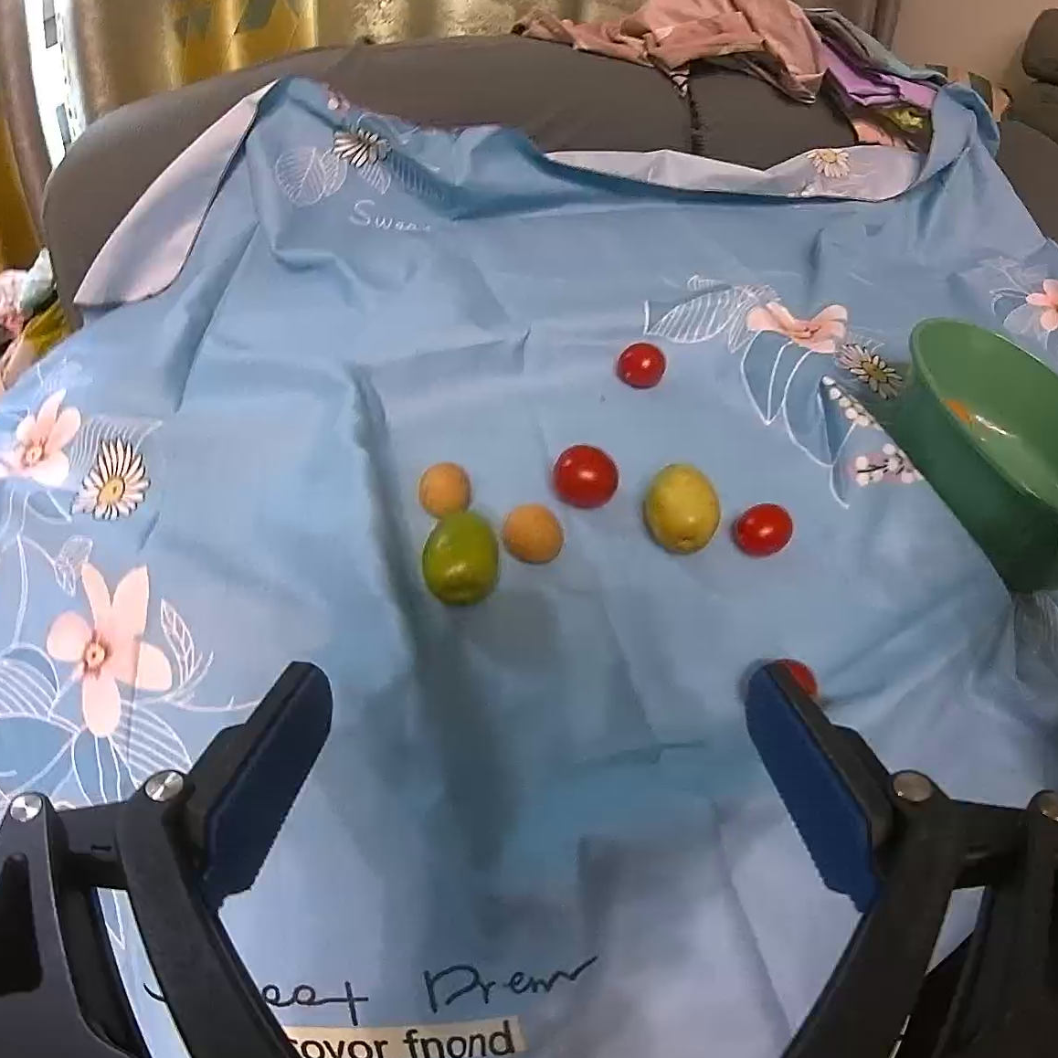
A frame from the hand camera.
Question: How wide must the gripper open to fit around the green oval fruit at x=460, y=556 in cm? Format: JSON
Answer: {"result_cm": 3.2}

Question: Is the green oval fruit at x=460, y=556 or the light blue flowered cloth the nearer one? Format: JSON
Answer: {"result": "light blue flowered cloth"}

